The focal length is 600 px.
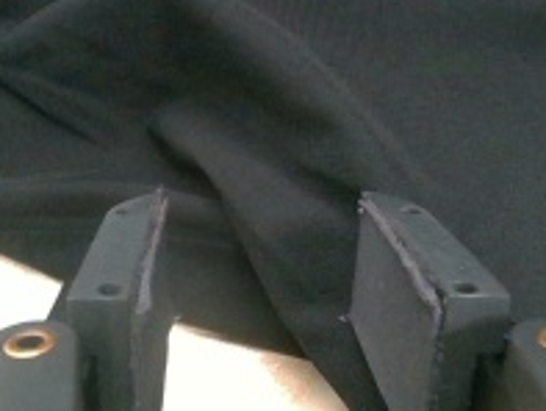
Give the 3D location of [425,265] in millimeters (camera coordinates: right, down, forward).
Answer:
(20, 8, 82)

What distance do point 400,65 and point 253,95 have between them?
0.155 feet

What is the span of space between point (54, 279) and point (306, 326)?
0.200 feet

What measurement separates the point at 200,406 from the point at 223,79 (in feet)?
0.269

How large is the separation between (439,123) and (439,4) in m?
0.037

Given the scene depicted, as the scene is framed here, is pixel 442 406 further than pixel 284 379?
No

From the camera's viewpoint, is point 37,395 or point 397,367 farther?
point 397,367

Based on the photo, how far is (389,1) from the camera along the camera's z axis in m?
0.178

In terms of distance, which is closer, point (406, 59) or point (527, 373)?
point (527, 373)

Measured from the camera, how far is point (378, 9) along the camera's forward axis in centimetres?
17.8

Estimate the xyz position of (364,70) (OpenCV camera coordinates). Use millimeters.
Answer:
(25, -38, 174)

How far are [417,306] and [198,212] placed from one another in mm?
78

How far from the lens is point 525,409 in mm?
67

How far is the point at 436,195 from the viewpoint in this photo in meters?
0.160

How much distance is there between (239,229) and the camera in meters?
0.141

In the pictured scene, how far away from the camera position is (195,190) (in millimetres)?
155

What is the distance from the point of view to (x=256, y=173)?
0.494 ft

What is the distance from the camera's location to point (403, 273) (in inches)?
3.39

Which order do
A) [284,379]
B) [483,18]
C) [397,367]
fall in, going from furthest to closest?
1. [483,18]
2. [284,379]
3. [397,367]

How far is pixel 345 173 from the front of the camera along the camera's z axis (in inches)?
5.77

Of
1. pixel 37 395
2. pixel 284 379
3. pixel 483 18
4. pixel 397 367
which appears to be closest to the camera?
pixel 37 395

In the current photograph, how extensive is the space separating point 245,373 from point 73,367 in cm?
7.1

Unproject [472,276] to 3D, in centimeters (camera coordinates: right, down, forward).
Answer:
(2.5, 0.9, 7.9)
